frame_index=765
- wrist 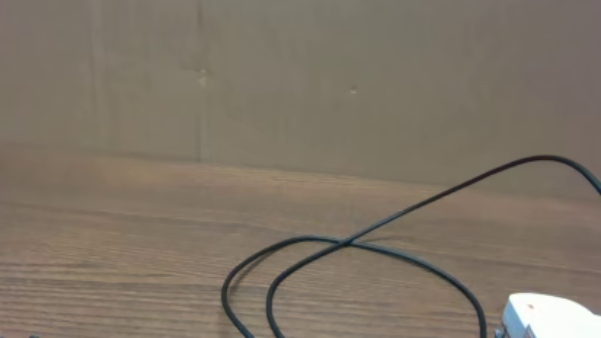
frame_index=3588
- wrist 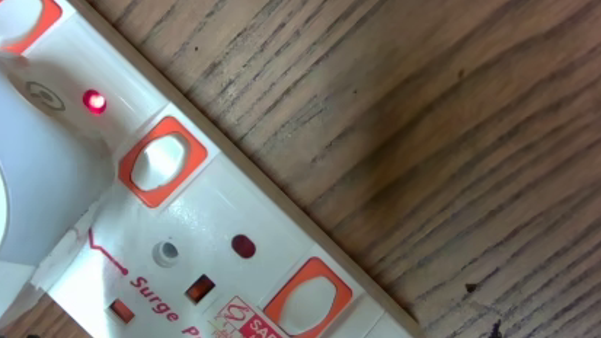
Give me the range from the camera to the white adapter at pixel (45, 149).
3.6 in

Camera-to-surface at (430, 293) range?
5.7 in

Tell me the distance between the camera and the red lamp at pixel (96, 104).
4.7 in

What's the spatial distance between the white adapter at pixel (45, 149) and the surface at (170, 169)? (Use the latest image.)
1.4 in

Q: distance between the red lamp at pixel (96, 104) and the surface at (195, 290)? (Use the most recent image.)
2.2 in

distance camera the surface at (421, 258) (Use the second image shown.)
5.7 in

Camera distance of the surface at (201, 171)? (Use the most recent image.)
4.8 in

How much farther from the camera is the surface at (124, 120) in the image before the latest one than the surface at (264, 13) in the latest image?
19.0 in

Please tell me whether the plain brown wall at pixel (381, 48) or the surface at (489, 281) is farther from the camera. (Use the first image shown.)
The plain brown wall at pixel (381, 48)

